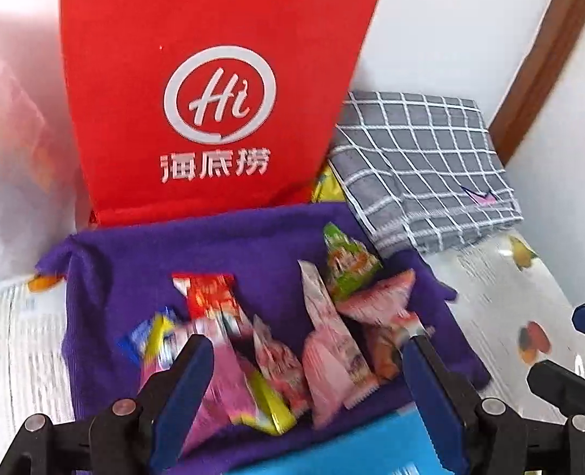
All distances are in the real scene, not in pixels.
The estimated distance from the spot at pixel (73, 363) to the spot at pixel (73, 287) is 7 cm.
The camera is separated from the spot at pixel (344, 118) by 40 cm.
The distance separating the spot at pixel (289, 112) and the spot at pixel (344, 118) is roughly 16 cm.
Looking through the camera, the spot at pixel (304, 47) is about 22 cm away.
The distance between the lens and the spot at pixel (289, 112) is 26 cm.
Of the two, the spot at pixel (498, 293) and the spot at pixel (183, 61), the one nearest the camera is the spot at pixel (183, 61).
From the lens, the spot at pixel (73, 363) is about 19 cm away.
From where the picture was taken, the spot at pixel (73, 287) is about 23 cm away.
